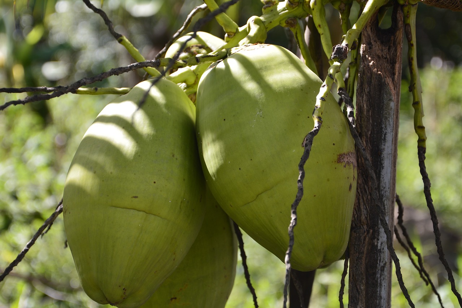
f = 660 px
The physical width of the dried brown stem near x=181, y=29 comes out to 0.6 cm.
A ruler laid along the green coconut near x=271, y=153 would read about 22.8 cm.
In reality, the green coconut near x=271, y=153 is 14.7 cm wide.
